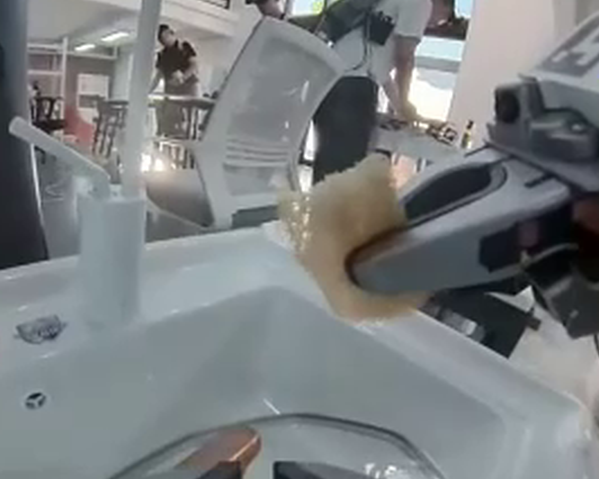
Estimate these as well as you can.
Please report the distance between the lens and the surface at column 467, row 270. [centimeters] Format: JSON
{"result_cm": 14.4}
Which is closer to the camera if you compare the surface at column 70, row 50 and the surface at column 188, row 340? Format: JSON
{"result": "surface at column 188, row 340"}
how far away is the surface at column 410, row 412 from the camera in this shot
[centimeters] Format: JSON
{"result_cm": 31.2}
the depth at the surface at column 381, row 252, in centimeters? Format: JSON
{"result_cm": 15.3}
